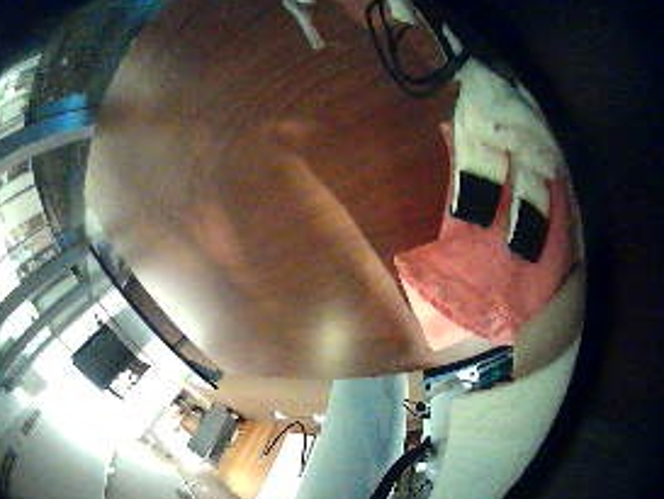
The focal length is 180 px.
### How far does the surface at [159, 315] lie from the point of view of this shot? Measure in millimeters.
Estimated at 1595 mm.

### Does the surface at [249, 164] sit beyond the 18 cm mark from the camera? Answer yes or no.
No.

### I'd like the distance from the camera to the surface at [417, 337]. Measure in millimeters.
It's roughly 210 mm from the lens.

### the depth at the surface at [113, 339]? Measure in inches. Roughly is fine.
I'd say 65 in.

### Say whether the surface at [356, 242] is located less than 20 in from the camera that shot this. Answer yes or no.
Yes.

